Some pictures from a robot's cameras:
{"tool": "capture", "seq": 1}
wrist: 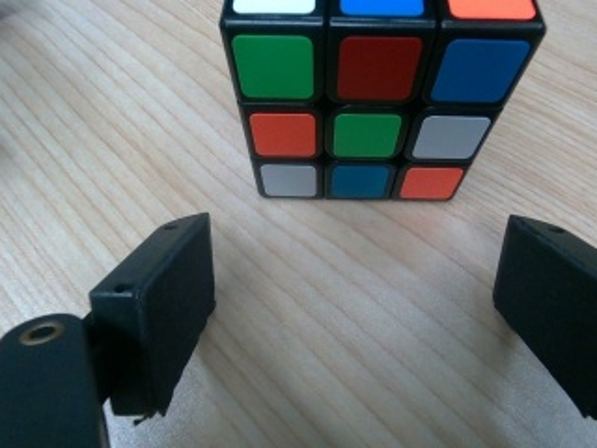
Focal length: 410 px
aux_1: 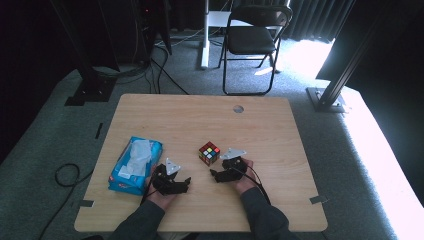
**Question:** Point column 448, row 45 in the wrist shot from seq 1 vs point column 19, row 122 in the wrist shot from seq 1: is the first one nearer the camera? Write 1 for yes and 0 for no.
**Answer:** 1

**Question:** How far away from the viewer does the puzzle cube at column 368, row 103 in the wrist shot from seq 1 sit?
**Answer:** 75 millimetres

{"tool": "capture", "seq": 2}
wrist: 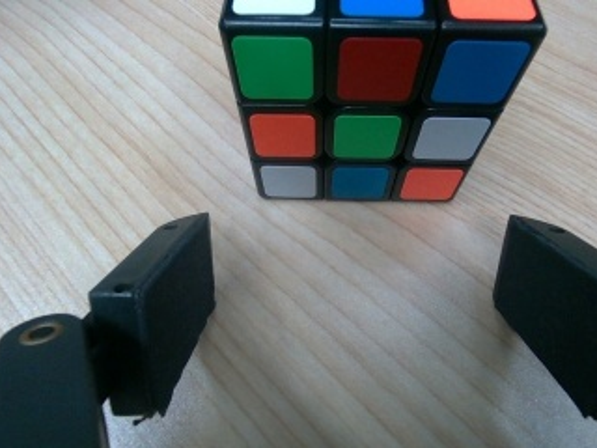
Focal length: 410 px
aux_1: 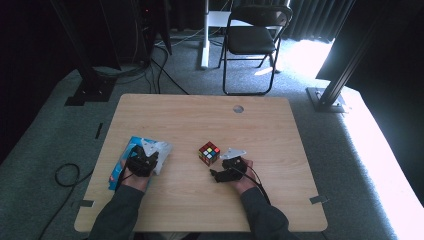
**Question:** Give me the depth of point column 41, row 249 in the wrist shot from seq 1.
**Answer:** 113 millimetres

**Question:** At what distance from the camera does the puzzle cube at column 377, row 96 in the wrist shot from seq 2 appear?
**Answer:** 72 millimetres

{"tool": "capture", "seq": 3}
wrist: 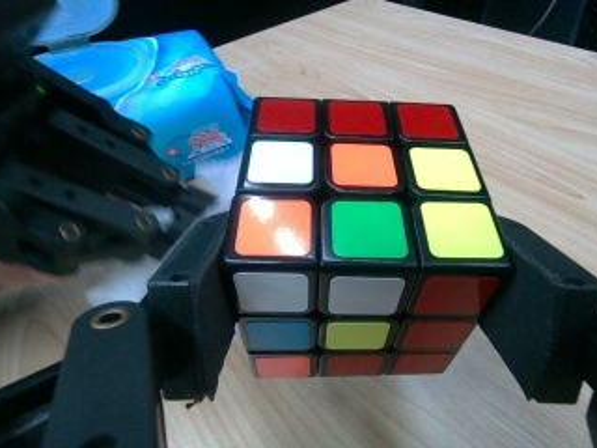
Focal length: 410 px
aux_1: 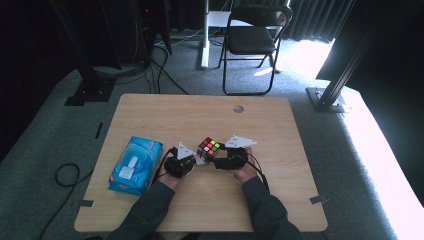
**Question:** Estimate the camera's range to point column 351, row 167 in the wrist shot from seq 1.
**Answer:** 92 millimetres

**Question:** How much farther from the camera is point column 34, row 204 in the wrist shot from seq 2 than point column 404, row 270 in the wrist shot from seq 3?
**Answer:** 51 millimetres

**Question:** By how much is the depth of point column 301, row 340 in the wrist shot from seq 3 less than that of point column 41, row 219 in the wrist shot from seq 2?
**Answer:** 31 millimetres

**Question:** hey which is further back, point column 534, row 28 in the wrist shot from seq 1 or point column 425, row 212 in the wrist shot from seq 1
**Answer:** point column 425, row 212 in the wrist shot from seq 1

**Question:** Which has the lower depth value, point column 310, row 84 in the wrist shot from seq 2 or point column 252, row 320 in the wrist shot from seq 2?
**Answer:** point column 310, row 84 in the wrist shot from seq 2

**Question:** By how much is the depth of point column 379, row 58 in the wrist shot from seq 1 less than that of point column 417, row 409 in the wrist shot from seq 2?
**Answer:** 23 millimetres

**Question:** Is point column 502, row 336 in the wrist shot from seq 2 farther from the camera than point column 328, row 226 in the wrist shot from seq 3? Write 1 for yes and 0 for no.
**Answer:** 1

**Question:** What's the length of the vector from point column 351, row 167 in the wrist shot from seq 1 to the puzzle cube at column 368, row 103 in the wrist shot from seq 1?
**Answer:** 19 millimetres

